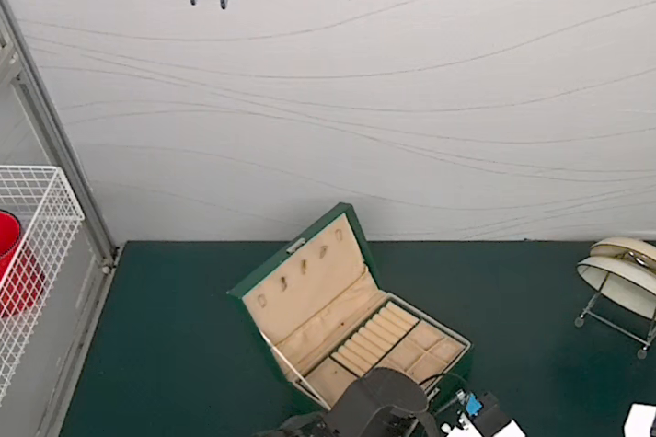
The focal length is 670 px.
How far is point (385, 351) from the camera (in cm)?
102.1
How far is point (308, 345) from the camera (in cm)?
102.0
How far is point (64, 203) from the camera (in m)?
0.783
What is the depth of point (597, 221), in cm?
123.9
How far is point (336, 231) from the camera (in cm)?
101.3
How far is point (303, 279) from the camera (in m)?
0.979
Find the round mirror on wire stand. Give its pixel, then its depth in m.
(641, 289), 0.942 m
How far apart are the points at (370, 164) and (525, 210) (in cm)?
30.1
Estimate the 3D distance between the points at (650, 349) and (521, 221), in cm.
33.2
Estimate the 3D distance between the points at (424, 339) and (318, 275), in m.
0.193
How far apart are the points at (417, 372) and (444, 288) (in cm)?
16.1
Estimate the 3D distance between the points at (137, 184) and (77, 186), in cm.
9.4
